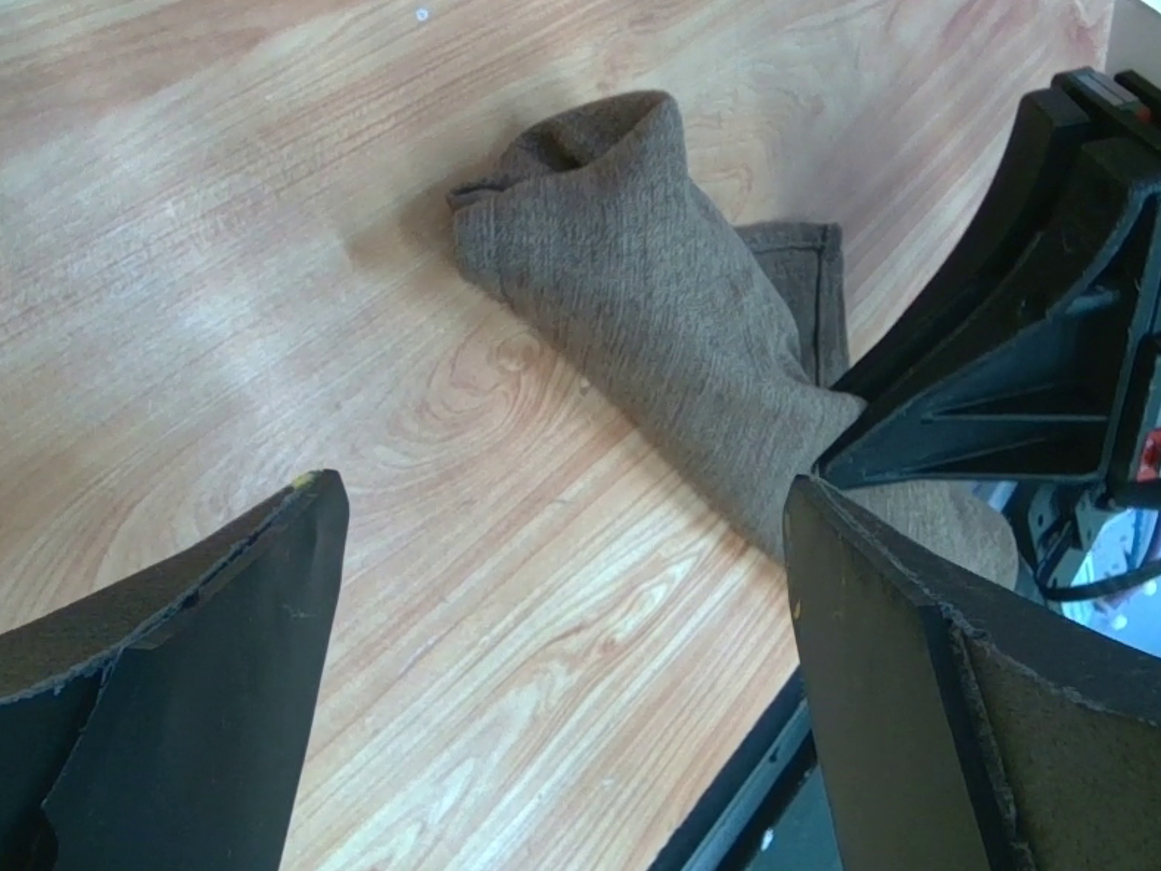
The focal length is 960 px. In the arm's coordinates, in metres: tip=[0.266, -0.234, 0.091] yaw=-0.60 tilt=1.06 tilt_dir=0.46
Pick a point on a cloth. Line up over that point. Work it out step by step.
Cloth: pixel (690, 305)
Where the gripper would land: (315, 459)
Error right in the image: about 0.090 m
Error up in the image: about 0.037 m
Image right, in the arm's axes = (cos(yaw), sin(yaw)) = (cos(-0.60), sin(-0.60)) = (0.825, -0.565)
Image up, in the arm's axes = (-sin(yaw), cos(yaw)) = (0.565, 0.825)
Move = error right * image right + error up * image up = 0.090 * (0.825, -0.565) + 0.037 * (0.565, 0.825) = (0.095, -0.020) m
New position = tip + move = (0.266, -0.234) + (0.095, -0.020) = (0.361, -0.254) m
Length of the move = sqrt(0.095^2 + (-0.020)^2) = 0.097 m
Lined up before moving (within 0.02 m)? 0.097 >= 0.02, so no
